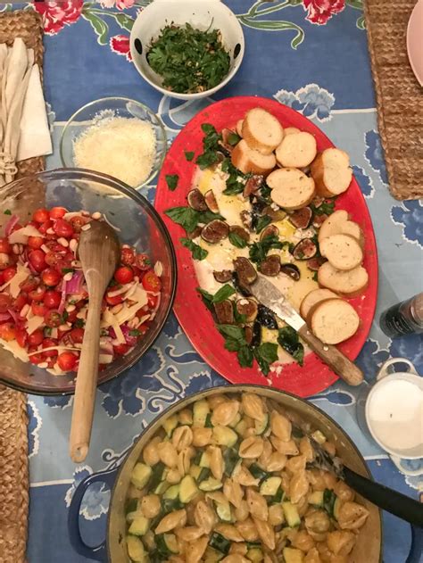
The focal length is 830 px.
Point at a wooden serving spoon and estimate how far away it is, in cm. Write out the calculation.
Position in the image: (97, 283)
Edges: (78, 461), (103, 222)
Span in the image = √((103 − 78)² + (461 − 222)²) = 240 px
Actual span ≈ 28.4 cm
Distance = focal length × actual span ÷ span in the image = 830 × 28.4 ÷ 240 = 98.2 cm
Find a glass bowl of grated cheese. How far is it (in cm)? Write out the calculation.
Position in the image: (115, 140)
Edges: (62, 131), (166, 149)
Span in the image = √((166 − 62)² + (149 − 131)²) = 106 px
Actual span ≈ 14.5 cm
Distance = focal length × actual span ÷ span in the image = 830 × 14.5 ÷ 106 = 113.5 cm
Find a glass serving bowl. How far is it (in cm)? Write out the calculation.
Position in the image: (106, 112)
Edges: (65, 125), (165, 131)
Span in the image = √((165 − 65)² + (131 − 125)²) = 100 px
Actual span ≈ 14.0 cm
Distance = focal length × actual span ÷ span in the image = 830 × 14.0 ÷ 100 = 116.2 cm
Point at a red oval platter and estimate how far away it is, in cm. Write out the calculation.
Position in the image: (187, 278)
Edges: (211, 104), (300, 396)
Span in the image = √((300 − 211)² + (396 − 104)²) = 305 px
Actual span ≈ 40.7 cm
Distance = focal length × actual span ÷ span in the image = 830 × 40.7 ÷ 305 = 110.8 cm
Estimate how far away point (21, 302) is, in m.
1.028
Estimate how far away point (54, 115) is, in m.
1.163
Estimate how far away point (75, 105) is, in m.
1.169
